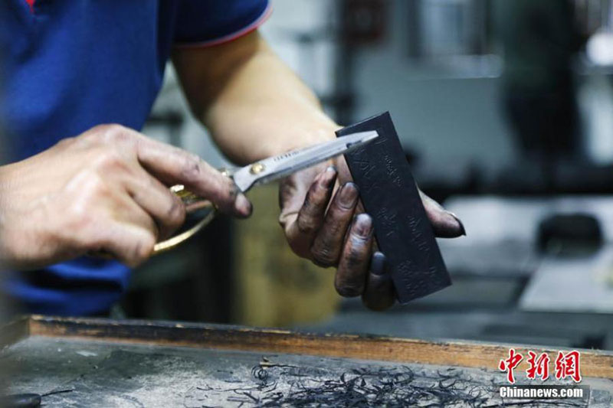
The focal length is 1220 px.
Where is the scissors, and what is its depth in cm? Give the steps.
Position in the image: (263, 177)
Opposite edges: (153, 247), (375, 131)
Size in the image = √((375 - 153)² + (247 - 131)²) = 250 px
Actual size ≈ 15.5 cm
Distance from the camera = focal length × actual size / size in the image = 1220 × 15.5 / 250 = 75.6 cm
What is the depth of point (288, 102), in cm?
92.4
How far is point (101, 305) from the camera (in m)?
0.916
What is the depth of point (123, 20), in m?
0.872
